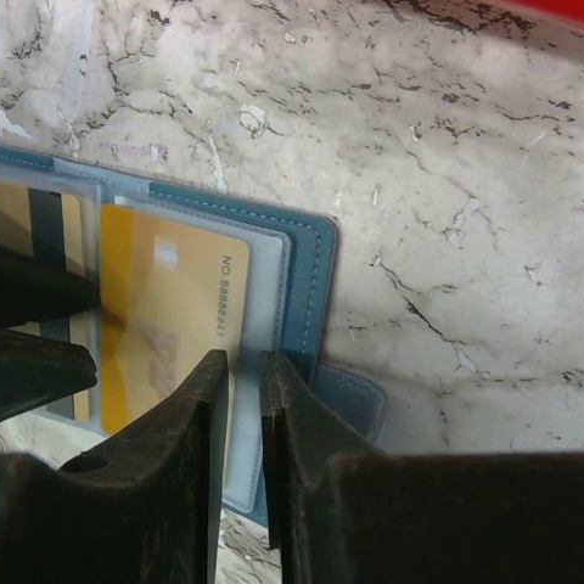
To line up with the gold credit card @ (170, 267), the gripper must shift left.
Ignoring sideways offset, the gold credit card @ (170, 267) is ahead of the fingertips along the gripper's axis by 1 inch.
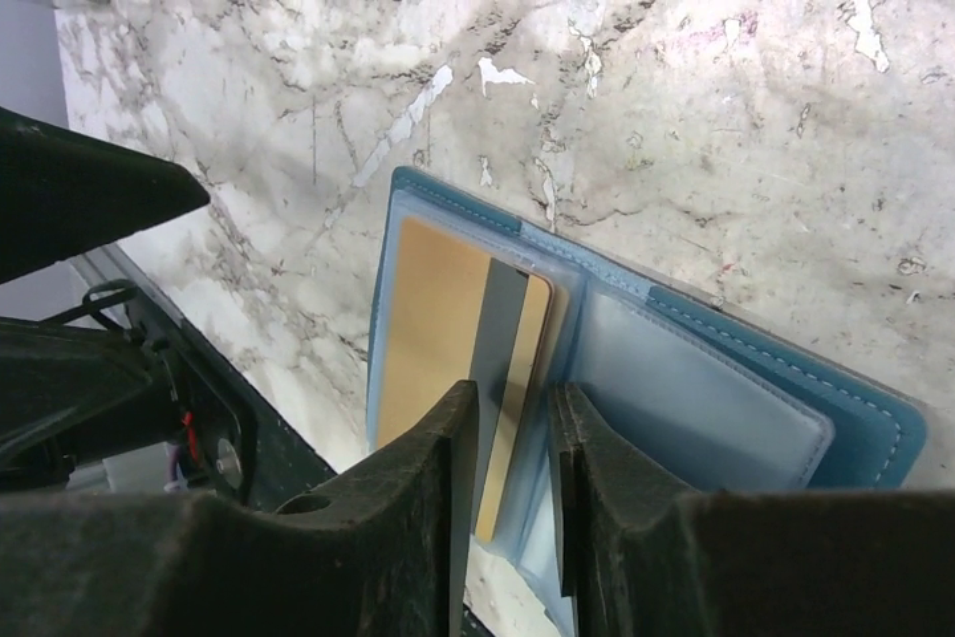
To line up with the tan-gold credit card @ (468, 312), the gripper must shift left.
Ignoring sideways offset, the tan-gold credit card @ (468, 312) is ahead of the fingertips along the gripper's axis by 1 inch.
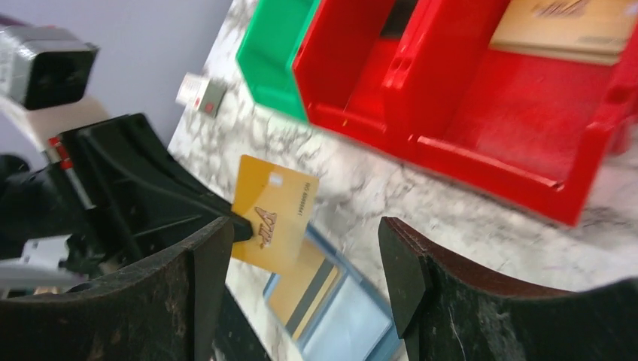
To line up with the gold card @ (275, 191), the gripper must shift left.
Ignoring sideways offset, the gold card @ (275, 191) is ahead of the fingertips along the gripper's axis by 2 inches.
